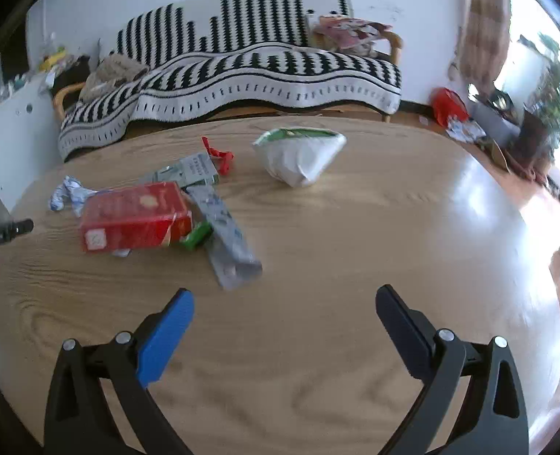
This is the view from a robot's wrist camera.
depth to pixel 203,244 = 7.5 inches
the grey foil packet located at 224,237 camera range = 6.9 inches
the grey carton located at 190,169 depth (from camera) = 9.6 inches
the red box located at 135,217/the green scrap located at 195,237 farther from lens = The green scrap
